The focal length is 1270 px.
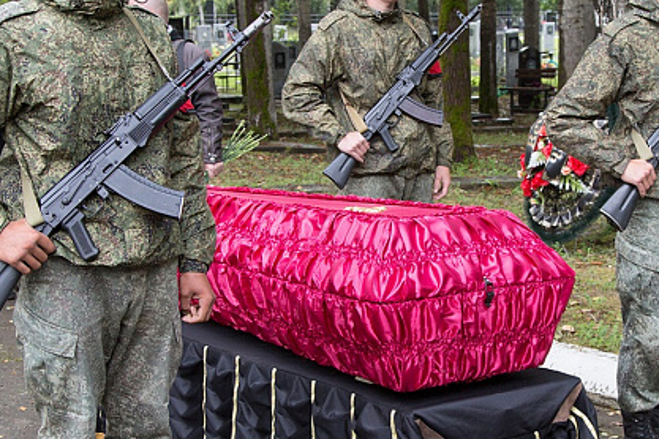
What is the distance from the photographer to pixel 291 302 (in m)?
4.93

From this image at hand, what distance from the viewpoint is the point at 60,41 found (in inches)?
153

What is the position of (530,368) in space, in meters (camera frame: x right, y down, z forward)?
(0.79, 0.59, 4.94)

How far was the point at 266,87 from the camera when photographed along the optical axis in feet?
68.4

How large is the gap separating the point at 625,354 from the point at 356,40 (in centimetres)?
239

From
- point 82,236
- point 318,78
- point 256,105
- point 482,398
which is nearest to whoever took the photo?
point 82,236

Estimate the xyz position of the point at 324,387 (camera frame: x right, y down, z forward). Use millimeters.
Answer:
(-16, 641, 4848)

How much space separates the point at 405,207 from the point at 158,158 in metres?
1.35

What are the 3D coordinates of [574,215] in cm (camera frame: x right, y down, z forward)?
(203, -3, 1042)

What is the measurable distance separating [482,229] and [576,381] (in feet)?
2.21

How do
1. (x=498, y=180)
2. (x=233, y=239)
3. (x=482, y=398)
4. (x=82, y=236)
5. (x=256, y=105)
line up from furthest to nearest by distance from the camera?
(x=256, y=105) → (x=498, y=180) → (x=233, y=239) → (x=482, y=398) → (x=82, y=236)

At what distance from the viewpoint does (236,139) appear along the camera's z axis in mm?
16945

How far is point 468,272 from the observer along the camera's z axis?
4.57 meters

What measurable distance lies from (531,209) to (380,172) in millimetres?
4220

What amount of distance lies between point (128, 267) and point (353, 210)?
122 cm

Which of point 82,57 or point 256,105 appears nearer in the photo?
point 82,57

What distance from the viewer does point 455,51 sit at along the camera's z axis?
55.6ft

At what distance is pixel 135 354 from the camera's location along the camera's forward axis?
4110 millimetres

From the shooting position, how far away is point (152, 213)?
398 cm

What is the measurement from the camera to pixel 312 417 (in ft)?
16.1

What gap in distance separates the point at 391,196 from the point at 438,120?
1.61ft

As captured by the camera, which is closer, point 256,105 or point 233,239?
point 233,239

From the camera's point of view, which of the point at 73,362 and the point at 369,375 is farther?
the point at 369,375
